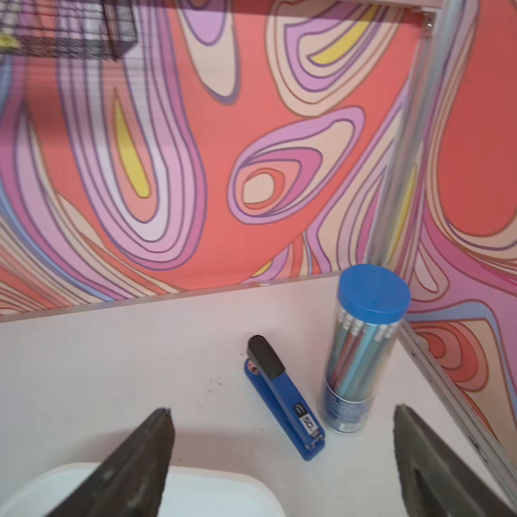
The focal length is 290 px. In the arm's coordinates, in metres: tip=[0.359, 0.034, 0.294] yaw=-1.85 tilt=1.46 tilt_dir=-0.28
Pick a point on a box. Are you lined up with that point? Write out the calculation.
Box: at (217, 492)
Where the gripper would land if lowered vertically: below the picture
Gap right in the picture ≈ -0.051 m
Gap up in the picture ≈ 0.059 m
Picture right, in the arm's axes = (cos(yaw), sin(yaw)) = (cos(-1.85), sin(-1.85)) = (-0.276, -0.961)
Picture up, in the arm's axes = (-sin(yaw), cos(yaw)) = (0.961, -0.276)
Move = gap right * picture right + gap up * picture up = -0.051 * (-0.276, -0.961) + 0.059 * (0.961, -0.276) = (0.071, 0.033) m
New position = tip + move = (0.359, 0.034) + (0.071, 0.033) = (0.430, 0.067) m
Length of the move = sqrt(0.071^2 + 0.033^2) = 0.078 m
Lined up (within 0.02 m)? 0.078 >= 0.02, so no
